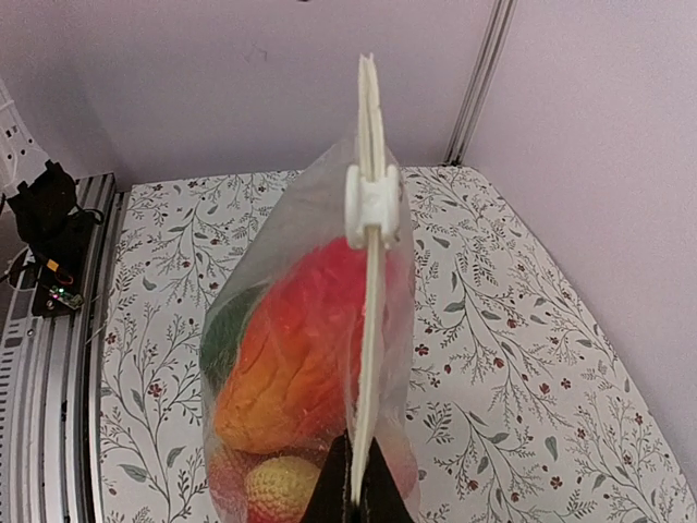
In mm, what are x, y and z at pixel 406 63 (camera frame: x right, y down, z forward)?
(106, -369, 630)

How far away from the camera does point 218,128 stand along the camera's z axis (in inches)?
23.95

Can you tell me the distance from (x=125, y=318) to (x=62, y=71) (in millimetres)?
425

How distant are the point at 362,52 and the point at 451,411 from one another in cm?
58.3

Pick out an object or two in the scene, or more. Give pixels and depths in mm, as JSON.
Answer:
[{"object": "bag", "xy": [294, 349], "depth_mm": 125}, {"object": "white slider", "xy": [371, 202], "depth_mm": 75}]

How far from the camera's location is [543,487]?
12.72 inches

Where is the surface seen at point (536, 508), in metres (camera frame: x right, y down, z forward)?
(0.203, 0.271, 0.306)

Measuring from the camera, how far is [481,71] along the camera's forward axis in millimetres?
666

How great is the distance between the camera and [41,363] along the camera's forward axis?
324 mm

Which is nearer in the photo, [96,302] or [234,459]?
[234,459]

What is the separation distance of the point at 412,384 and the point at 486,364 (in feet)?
0.35

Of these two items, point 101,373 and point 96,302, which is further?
point 96,302

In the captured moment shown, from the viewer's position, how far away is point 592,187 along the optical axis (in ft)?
1.66

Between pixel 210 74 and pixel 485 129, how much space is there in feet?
1.82

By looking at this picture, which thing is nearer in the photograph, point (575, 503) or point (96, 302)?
point (575, 503)

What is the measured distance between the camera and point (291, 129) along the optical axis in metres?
0.66

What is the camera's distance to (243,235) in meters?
0.53

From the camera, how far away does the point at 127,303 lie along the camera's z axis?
411mm
